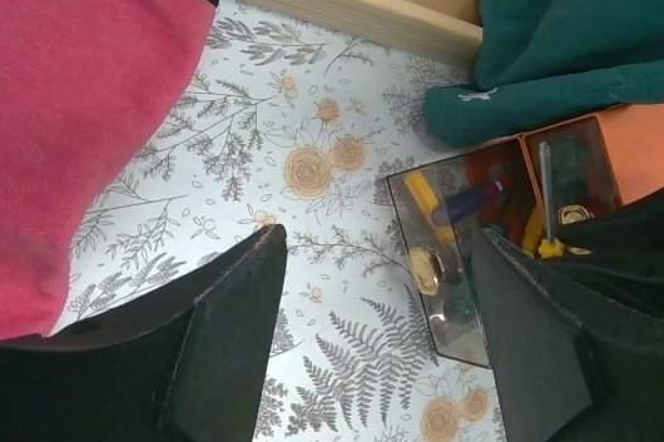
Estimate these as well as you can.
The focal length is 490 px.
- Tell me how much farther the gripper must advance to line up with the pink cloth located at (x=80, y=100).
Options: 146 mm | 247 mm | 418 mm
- 146 mm
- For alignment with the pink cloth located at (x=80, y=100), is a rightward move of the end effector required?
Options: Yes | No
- No
